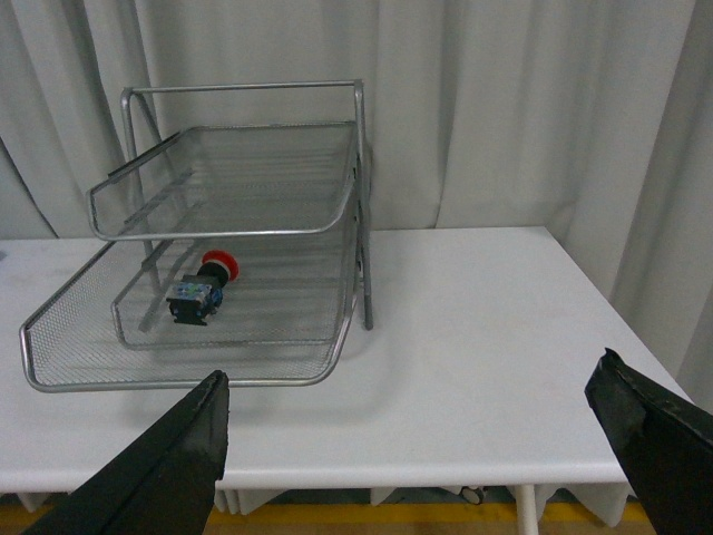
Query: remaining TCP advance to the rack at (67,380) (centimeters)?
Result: 18.2 centimeters
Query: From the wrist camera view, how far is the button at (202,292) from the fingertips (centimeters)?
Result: 32.8 centimeters
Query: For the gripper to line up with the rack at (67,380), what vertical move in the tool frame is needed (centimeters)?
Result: Down 17.9 centimeters
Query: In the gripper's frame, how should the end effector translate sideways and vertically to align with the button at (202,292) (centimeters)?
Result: Left 14.7 centimeters; down 14.3 centimeters
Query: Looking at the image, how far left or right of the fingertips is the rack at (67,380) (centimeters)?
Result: Left 23.8 centimeters
